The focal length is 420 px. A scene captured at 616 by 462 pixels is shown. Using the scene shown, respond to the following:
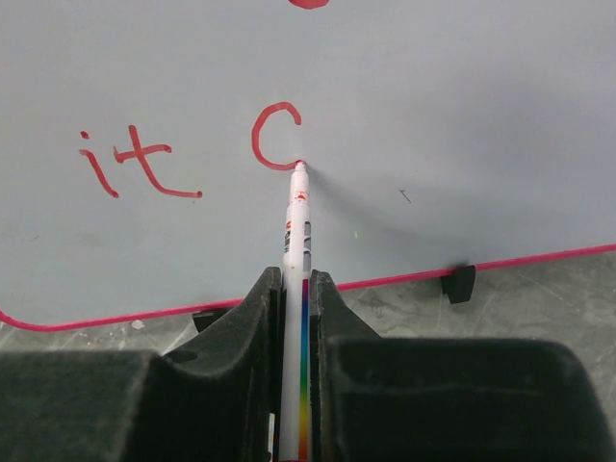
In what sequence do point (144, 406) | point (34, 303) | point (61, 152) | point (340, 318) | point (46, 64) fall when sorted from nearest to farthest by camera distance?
point (144, 406) → point (340, 318) → point (46, 64) → point (61, 152) → point (34, 303)

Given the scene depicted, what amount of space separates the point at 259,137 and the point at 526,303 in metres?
0.22

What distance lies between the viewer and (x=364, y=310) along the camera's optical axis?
281 millimetres

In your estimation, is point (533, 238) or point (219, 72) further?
point (533, 238)

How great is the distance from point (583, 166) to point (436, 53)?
0.356ft

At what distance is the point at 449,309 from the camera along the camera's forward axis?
0.924 ft

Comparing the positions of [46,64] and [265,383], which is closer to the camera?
[265,383]

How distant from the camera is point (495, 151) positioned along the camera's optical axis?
7.63 inches

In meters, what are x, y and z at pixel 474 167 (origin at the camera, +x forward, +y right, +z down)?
(0.200, 0.080, -0.030)

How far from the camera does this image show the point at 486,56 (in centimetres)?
15.9

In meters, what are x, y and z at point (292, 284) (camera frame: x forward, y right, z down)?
(0.136, -0.005, 0.017)

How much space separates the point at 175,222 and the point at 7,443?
0.590ft

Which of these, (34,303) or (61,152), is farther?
(34,303)

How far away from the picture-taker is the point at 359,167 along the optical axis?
7.59 inches

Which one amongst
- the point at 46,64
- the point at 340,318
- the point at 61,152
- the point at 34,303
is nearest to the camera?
the point at 340,318

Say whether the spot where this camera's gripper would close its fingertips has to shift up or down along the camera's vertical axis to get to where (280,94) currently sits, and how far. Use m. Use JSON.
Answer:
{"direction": "up", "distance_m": 0.071}

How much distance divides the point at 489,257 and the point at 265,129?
160 millimetres

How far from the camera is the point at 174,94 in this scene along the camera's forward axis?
0.16m

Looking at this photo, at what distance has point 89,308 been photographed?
0.800 feet

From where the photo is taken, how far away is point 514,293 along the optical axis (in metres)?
0.28

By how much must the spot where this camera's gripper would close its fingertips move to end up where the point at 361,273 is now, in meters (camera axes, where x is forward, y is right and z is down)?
(0.099, 0.034, 0.007)

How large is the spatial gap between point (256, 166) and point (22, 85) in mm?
90

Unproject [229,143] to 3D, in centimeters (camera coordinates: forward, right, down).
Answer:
(17.7, -3.3, -3.7)

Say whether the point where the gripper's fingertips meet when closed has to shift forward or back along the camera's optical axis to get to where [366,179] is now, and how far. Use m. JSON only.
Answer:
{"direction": "forward", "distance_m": 0.048}

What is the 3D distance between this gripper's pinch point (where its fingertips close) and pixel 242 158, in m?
0.07

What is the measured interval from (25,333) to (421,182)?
267mm

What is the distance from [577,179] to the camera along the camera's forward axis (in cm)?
21.2
